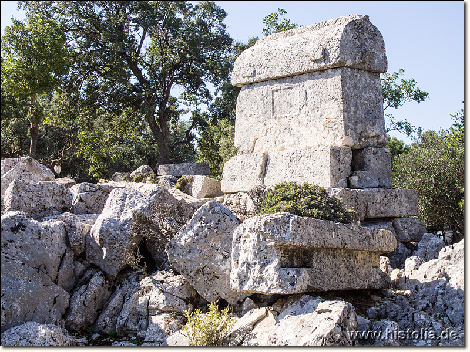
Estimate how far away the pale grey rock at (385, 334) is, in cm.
528.1
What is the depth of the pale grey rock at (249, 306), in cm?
626.6
